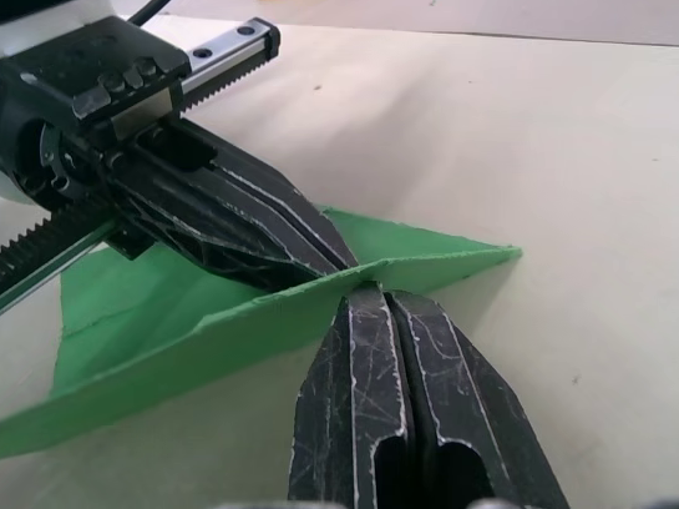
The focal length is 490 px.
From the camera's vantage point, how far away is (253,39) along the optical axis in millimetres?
150

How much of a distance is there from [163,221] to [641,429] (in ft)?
0.362

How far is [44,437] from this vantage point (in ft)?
0.396

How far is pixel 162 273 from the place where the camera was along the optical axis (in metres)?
0.161

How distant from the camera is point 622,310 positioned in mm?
108

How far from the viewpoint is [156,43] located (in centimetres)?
13.0

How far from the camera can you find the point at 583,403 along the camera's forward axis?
96mm

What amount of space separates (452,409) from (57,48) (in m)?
0.126

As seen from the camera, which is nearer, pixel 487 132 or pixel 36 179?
pixel 36 179

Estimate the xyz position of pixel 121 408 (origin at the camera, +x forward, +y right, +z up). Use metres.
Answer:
(0.124, -0.055, -0.038)

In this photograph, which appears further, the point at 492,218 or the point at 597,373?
the point at 492,218

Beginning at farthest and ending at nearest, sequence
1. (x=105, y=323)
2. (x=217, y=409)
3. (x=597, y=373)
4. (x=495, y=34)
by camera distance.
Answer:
(x=495, y=34) > (x=105, y=323) > (x=217, y=409) > (x=597, y=373)

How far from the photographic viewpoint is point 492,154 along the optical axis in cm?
15.5

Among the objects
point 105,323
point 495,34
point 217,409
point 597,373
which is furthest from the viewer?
point 495,34

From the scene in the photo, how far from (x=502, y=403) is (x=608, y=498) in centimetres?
4.1

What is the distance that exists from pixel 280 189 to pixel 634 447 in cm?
9.3

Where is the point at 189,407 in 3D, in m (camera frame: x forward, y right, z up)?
(0.124, -0.037, -0.038)

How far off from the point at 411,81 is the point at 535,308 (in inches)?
4.78

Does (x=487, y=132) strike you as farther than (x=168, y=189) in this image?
Yes

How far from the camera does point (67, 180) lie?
136 mm

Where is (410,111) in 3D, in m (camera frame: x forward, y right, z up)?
(0.184, 0.027, 0.054)

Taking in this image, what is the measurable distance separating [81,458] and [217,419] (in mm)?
36

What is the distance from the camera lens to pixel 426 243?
0.445 ft
